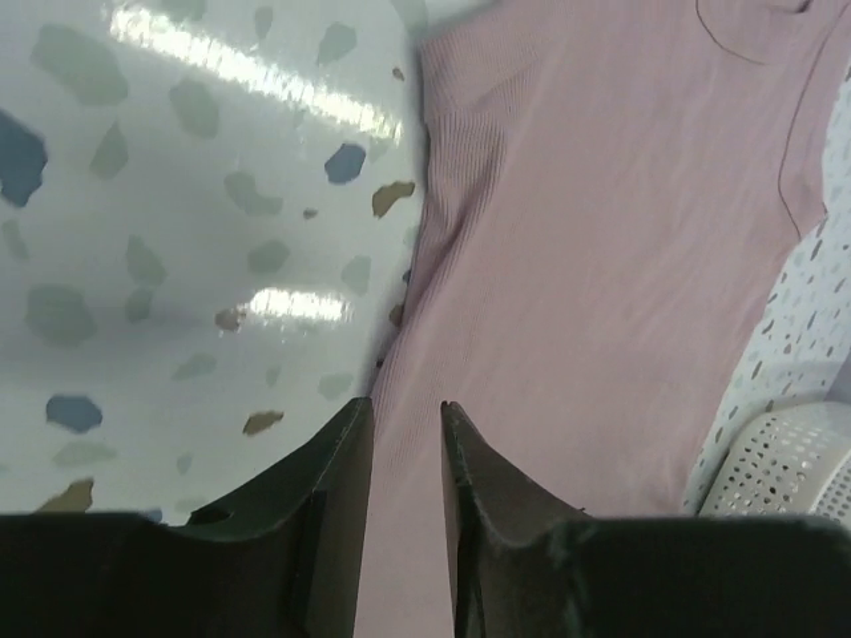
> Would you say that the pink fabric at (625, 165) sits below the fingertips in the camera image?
No.
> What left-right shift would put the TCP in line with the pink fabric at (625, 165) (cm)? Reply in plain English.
Lining my fingers up with the pink fabric takes a sideways move of 10.6 cm right.
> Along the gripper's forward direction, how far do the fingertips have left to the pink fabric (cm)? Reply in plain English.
The fingertips would come level with the pink fabric after a forward move of 15.1 cm.
